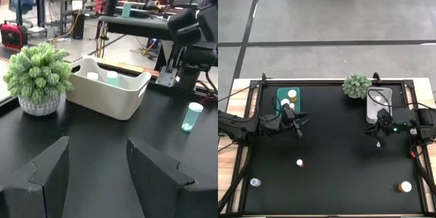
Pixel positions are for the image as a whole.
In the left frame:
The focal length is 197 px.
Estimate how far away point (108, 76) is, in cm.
51.4
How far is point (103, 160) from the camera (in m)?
0.341
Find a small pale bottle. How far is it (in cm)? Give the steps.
Pixel: (192, 116)
Endpoints: (184, 130), (197, 103)
Size in the image = √((197 - 184)² + (130 - 103)²) = 30 px
Physical size ≈ 6.6 cm
Distance from the camera = focal length · physical size / size in the image = 197 · 6.6 / 30 = 43.3 cm
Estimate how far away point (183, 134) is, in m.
0.417
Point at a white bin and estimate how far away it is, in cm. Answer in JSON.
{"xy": [107, 91], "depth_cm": 42.1}
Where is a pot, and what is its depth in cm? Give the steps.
Pixel: (39, 107)
Endpoints: (20, 106), (58, 106)
Size in the image = 58 - 20 = 38 px
Physical size ≈ 8.0 cm
Distance from the camera = focal length · physical size / size in the image = 197 · 8.0 / 38 = 41.5 cm
